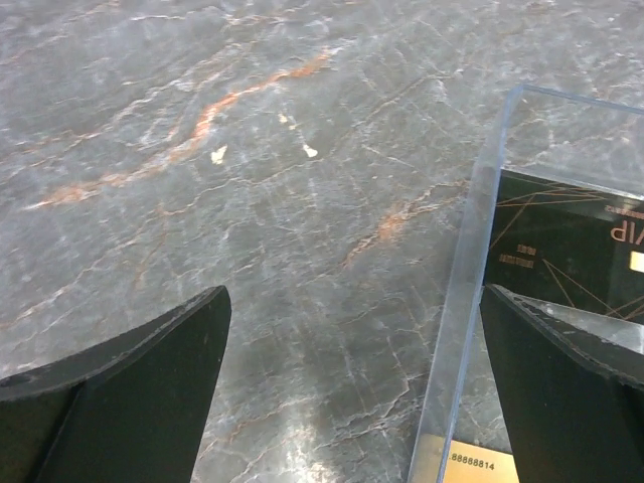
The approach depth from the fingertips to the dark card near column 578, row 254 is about 4 cm.
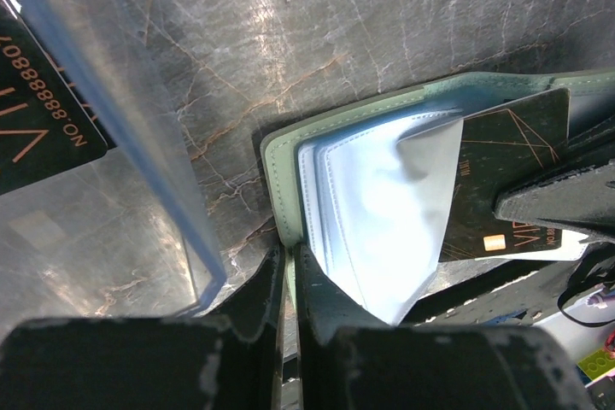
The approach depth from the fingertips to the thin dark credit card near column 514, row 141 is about 2 cm.
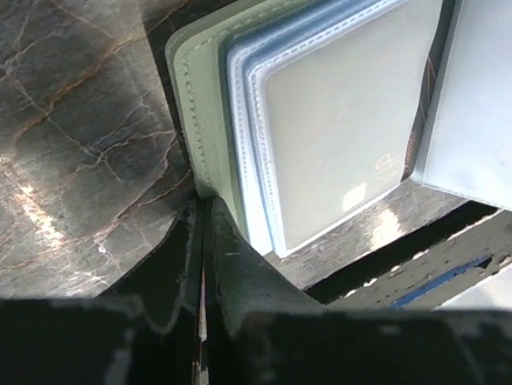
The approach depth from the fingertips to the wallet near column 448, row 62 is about 2 cm.
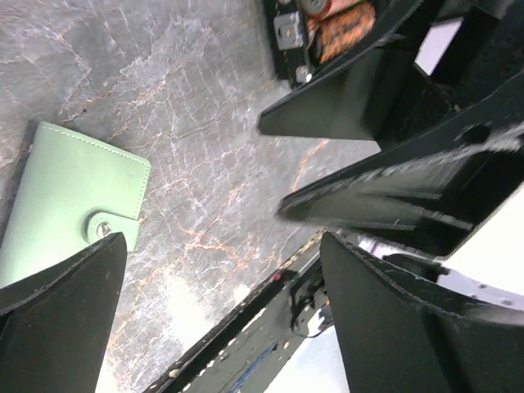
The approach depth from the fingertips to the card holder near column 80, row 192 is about 6 cm.
